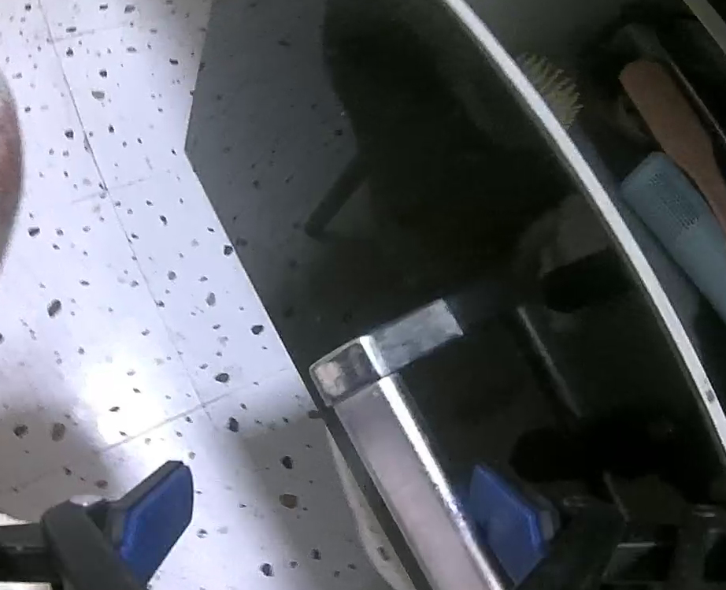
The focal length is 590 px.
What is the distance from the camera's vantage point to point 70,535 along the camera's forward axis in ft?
0.241

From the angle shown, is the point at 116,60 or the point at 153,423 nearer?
the point at 153,423

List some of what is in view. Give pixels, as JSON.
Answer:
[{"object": "drawer handle", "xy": [406, 458]}]

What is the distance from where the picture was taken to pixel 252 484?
2.030 feet

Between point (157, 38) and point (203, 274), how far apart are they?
0.427 m

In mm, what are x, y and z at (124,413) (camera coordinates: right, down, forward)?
(-264, 129, 597)

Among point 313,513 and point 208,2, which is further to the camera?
point 208,2

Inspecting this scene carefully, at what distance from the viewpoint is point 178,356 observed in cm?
64.8

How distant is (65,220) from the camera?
662mm

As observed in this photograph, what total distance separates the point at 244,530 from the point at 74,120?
0.593m

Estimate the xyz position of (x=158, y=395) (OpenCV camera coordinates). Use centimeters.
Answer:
(-22.9, 11.1, 62.1)

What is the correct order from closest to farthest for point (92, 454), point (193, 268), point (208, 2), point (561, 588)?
point (561, 588), point (92, 454), point (193, 268), point (208, 2)

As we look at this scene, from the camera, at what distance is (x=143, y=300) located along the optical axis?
659mm

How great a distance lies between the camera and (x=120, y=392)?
0.605 meters

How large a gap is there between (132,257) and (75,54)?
0.376 meters

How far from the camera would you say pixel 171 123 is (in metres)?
0.775

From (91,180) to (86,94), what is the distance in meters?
0.156

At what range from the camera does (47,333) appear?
1.961 feet
